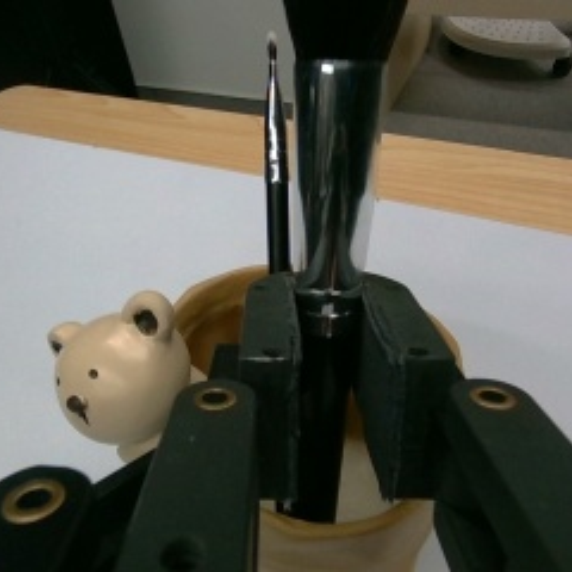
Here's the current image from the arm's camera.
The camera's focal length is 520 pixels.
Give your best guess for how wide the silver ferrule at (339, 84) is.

0.5 inches

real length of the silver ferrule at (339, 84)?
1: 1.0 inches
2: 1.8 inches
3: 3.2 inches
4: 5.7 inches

2

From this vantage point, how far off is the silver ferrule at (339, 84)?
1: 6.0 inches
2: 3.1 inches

2

